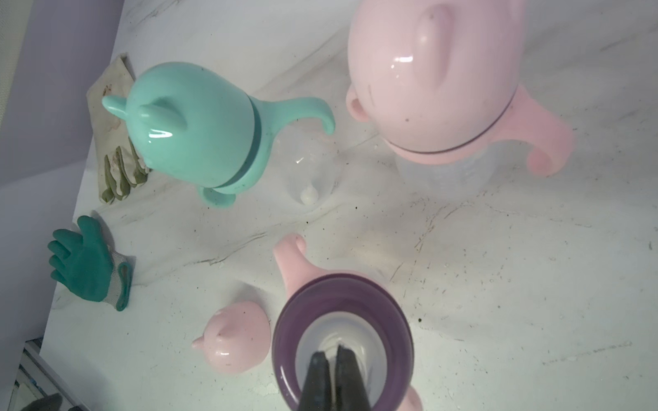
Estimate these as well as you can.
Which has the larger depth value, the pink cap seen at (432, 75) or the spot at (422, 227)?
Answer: the spot at (422, 227)
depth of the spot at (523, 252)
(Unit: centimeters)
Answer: 21.9 centimeters
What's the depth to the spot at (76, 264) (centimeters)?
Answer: 46.5 centimeters
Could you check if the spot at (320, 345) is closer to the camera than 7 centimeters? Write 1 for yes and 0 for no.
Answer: 0
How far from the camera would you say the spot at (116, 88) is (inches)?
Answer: 19.6 inches
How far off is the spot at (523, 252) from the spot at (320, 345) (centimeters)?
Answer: 19.3 centimeters
